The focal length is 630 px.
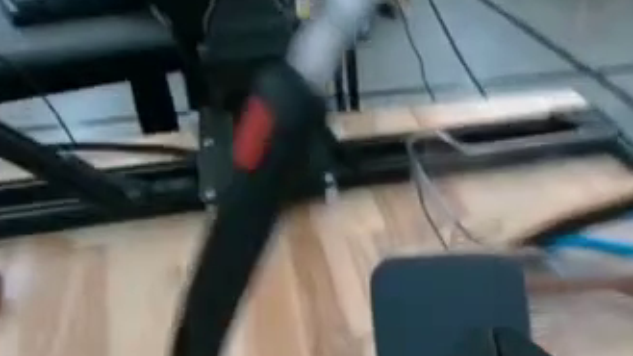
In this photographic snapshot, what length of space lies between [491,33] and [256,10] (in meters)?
3.488

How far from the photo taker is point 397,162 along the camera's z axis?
0.634 meters

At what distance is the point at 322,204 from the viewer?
60.2 cm

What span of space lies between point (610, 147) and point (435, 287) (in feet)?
1.417

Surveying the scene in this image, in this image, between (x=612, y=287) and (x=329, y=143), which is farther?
(x=329, y=143)

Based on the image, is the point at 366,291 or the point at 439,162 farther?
the point at 439,162

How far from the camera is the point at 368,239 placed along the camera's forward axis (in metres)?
0.547

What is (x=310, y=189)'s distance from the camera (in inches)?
23.89

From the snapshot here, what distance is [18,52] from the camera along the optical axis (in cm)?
83.2

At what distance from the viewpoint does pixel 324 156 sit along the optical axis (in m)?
0.625

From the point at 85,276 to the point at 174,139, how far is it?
0.241 metres

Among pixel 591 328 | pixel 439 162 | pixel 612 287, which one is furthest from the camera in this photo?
pixel 439 162

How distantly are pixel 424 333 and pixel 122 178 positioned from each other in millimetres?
399

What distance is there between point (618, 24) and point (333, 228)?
3.965 metres

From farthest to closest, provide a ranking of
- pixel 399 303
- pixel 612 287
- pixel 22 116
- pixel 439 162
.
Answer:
pixel 22 116, pixel 439 162, pixel 612 287, pixel 399 303

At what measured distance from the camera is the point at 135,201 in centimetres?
59.8

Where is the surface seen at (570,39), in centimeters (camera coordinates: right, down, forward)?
(150.8, -83.2, 362.9)

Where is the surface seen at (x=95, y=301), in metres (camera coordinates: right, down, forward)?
(-0.165, 0.095, 0.507)

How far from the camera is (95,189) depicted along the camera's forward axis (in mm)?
588

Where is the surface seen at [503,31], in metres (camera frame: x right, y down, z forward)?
(1.137, -0.891, 3.787)

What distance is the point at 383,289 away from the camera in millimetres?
298

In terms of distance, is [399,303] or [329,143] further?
[329,143]

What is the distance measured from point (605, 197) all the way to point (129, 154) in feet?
1.614
